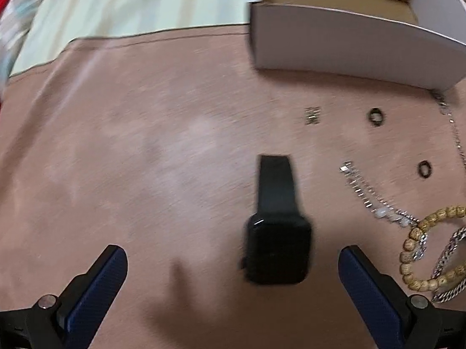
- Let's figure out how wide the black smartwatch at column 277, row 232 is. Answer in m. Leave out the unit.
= 0.029
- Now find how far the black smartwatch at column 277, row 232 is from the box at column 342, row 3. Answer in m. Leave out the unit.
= 0.222
